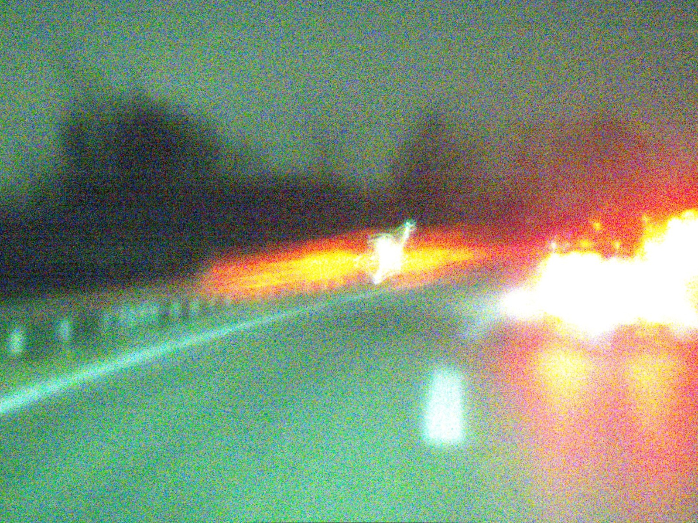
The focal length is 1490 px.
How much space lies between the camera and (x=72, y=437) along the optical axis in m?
11.5

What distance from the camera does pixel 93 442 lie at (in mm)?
11127

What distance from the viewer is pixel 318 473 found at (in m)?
9.91

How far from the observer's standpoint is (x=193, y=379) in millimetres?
15917

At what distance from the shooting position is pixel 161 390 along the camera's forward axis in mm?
14979

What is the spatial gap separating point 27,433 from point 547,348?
33.1 feet

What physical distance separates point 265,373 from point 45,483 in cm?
776

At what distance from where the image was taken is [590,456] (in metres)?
11.1

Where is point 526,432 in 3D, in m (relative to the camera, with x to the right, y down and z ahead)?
(1.49, 1.42, 12.49)

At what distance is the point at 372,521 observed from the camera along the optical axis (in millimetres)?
8325

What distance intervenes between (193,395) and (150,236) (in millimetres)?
23046

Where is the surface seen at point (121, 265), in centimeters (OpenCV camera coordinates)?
(-574, 11, 3777)

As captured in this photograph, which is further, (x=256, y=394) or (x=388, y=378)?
(x=388, y=378)

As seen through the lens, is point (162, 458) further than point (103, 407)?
No

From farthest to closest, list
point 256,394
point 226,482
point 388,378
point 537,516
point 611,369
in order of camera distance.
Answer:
1. point 611,369
2. point 388,378
3. point 256,394
4. point 226,482
5. point 537,516

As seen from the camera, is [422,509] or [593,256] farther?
[593,256]

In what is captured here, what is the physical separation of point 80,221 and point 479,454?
27.9 metres

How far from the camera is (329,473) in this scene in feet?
32.6

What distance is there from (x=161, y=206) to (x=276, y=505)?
29.7 m

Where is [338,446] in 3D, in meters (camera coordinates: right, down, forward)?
(-0.08, 1.40, 11.35)

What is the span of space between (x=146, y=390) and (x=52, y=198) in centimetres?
3163

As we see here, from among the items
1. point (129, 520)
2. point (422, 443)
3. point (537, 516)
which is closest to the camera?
point (129, 520)

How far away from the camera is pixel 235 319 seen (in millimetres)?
26335
